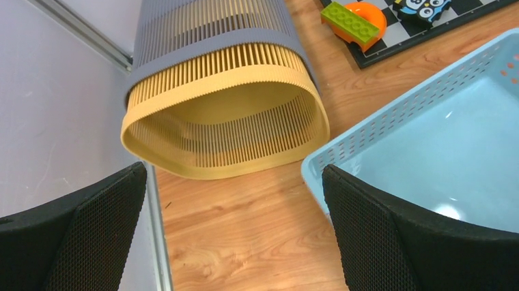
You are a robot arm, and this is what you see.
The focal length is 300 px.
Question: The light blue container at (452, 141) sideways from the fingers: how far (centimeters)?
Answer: 28.1 right

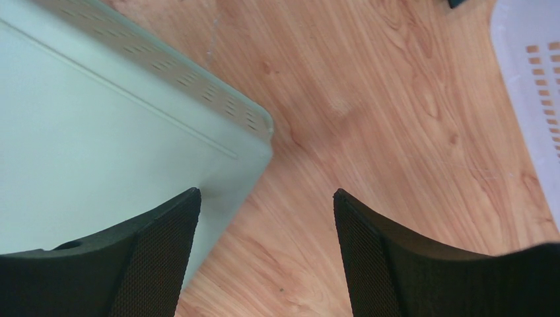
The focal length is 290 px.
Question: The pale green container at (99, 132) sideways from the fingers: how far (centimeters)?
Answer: 7.8 left

